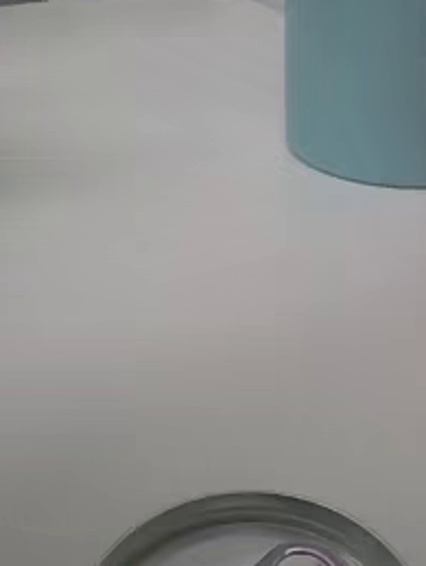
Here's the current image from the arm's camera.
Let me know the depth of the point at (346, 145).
around 19.4 in
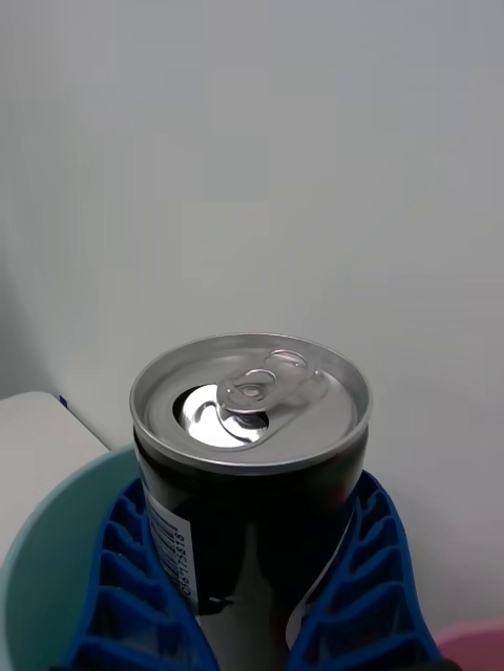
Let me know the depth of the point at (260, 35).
around 10.0 in
